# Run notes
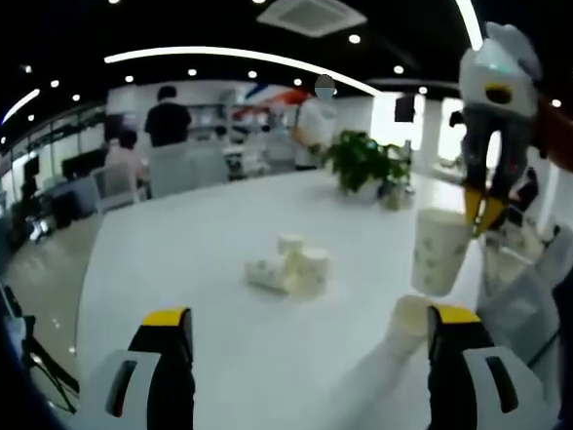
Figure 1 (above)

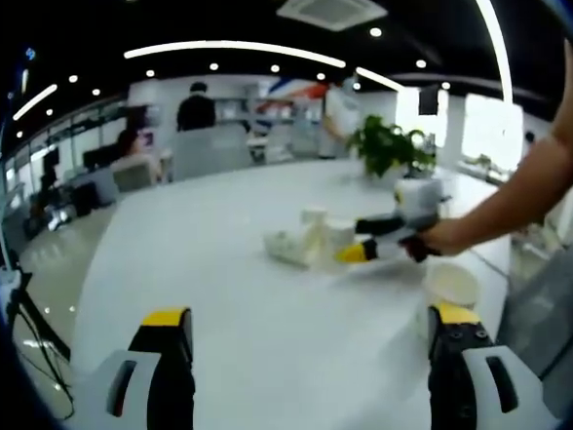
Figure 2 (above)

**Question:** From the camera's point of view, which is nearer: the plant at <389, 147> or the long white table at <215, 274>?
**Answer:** long white table

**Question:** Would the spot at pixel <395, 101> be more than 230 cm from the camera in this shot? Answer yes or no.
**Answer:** yes

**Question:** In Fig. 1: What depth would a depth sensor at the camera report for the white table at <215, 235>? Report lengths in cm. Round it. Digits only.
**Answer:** 58

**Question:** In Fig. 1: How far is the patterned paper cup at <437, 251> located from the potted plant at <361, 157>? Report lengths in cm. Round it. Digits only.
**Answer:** 65

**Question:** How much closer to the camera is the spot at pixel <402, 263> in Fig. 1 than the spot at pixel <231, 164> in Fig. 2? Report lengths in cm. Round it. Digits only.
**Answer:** 68

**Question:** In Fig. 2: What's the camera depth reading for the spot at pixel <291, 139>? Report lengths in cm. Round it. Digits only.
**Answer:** 279

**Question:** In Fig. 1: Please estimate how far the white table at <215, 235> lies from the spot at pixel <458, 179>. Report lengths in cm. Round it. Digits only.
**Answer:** 328

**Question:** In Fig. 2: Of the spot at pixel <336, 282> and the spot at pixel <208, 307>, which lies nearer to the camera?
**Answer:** spot at pixel <208, 307>

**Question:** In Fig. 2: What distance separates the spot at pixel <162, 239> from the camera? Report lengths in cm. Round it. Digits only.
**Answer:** 45

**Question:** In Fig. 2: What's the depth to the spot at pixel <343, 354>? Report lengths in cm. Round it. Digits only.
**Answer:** 20

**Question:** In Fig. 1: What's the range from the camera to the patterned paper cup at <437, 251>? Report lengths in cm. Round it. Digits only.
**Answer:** 15

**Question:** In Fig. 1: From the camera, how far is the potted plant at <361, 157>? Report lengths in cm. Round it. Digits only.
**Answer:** 73

